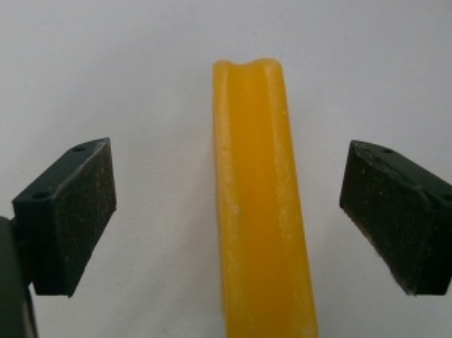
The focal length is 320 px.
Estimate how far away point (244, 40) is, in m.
0.212
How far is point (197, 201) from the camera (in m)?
0.183
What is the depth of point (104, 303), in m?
0.168
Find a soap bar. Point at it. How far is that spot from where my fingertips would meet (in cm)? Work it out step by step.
Where the fingertips would meet: pixel (222, 152), depth ~ 10.8 cm
Soap bar: pixel (269, 312), depth ~ 10.2 cm
Ahead = object depth - fingertip depth = 10.2 - 10.8 = -0.6 cm
Right of the fingertips ~ 1.5 cm
Down from the fingertips ~ 5.2 cm
Straight-line distance = sqrt(ahead**2 + right**2 + down**2) = sqrt((-0.6)**2 + 1.5**2 + 5.2**2) = 5.4 cm
